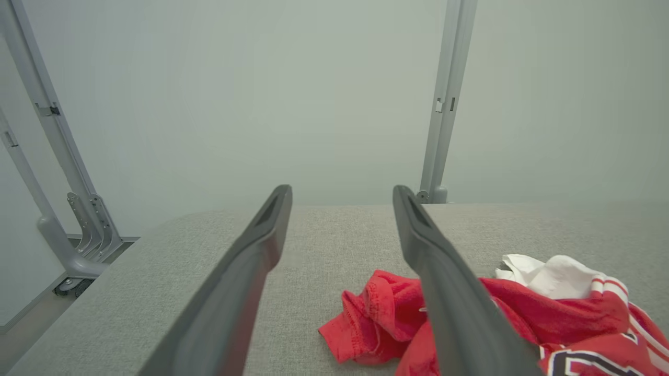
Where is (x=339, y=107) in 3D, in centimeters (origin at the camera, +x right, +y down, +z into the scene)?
(1.4, -18.1, 64.0)

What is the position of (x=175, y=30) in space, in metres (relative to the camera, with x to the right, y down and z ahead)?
(-0.357, -0.338, 0.560)

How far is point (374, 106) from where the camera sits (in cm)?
64.0

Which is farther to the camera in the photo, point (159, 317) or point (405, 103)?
point (405, 103)

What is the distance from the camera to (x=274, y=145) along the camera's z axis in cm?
68.2

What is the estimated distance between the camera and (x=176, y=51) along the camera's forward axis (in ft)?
1.90

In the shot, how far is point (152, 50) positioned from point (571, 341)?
0.83m

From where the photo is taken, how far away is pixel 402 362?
0.16 metres

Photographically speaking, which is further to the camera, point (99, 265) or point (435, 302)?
point (99, 265)

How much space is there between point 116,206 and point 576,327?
1.03 metres

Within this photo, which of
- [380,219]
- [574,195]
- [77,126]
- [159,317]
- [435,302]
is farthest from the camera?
[574,195]

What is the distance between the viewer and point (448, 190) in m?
0.76

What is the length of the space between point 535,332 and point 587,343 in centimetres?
4.3

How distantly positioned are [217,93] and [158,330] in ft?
1.76

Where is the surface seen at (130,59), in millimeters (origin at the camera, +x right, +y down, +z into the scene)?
(-481, -284, 584)

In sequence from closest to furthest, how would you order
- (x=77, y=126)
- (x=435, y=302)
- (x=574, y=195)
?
(x=435, y=302)
(x=77, y=126)
(x=574, y=195)

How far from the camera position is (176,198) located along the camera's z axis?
74.9cm

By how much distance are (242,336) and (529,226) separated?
442mm

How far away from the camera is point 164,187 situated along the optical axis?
0.73 meters

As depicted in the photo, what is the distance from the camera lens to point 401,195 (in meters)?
0.10

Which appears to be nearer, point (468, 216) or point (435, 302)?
point (435, 302)

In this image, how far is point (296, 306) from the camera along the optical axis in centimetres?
25.6

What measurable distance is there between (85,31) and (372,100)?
0.69 metres
